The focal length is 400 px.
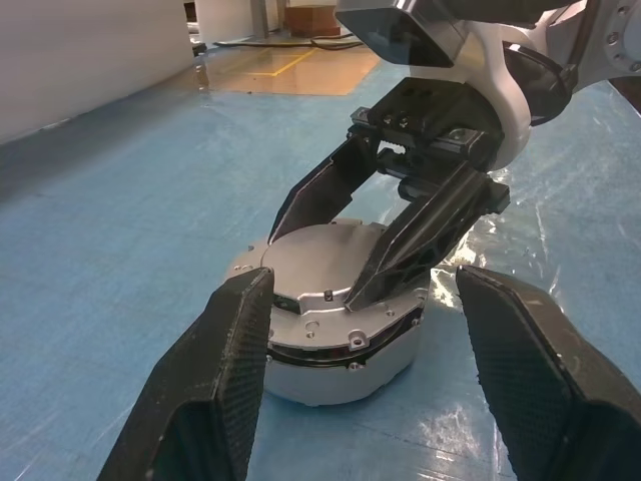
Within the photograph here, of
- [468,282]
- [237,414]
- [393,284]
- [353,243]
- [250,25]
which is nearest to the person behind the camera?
[237,414]

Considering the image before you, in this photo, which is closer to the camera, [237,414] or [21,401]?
[237,414]

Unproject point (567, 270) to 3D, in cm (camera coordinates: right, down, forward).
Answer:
(14.3, 1.5, 22.5)

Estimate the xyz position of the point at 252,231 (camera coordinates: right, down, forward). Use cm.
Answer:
(-4.9, -0.9, 28.9)

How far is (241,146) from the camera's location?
17.04 inches

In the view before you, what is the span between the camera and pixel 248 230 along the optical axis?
0.956 ft

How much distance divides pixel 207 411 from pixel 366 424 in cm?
11.9

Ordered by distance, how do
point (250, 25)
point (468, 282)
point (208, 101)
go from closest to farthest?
point (468, 282) < point (208, 101) < point (250, 25)

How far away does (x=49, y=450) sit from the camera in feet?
0.55

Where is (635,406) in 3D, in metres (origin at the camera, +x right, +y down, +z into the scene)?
(0.047, 0.024, 0.058)

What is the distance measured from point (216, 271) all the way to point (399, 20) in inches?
7.09

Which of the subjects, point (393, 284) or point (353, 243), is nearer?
point (393, 284)

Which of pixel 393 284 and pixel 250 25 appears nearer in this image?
pixel 393 284

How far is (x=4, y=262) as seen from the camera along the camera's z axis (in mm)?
284

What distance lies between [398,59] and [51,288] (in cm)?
25.2

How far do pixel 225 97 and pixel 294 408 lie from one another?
1.755 ft

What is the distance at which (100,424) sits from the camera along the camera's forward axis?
0.17m

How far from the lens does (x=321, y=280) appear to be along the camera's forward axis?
0.16 m

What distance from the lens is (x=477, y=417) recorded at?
0.16 meters

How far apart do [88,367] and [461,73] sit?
0.744 ft

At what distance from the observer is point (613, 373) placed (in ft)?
0.20

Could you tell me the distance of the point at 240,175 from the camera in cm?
37.3

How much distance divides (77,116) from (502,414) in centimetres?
66.6
